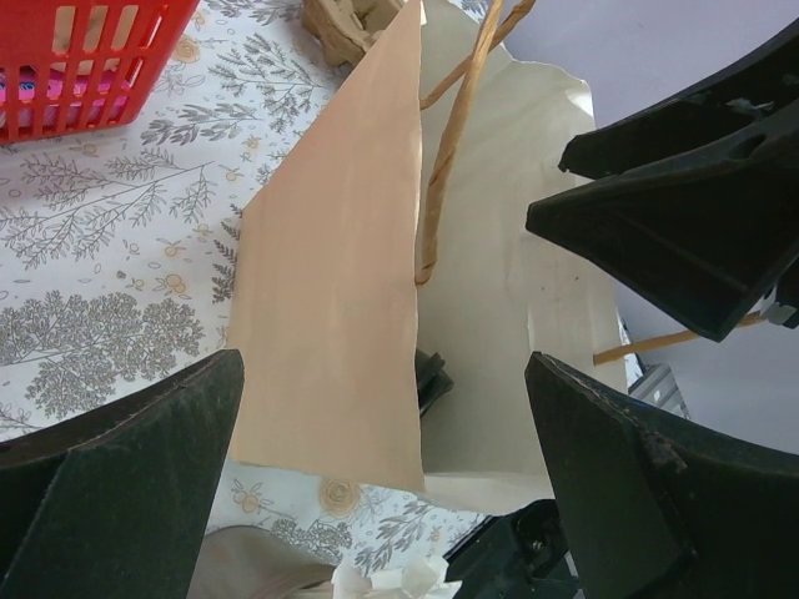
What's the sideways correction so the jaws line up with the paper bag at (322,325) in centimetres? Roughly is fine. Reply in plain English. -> That's 3 cm left.
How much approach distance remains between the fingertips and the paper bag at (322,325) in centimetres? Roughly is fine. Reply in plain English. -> 6 cm from the fingertips.
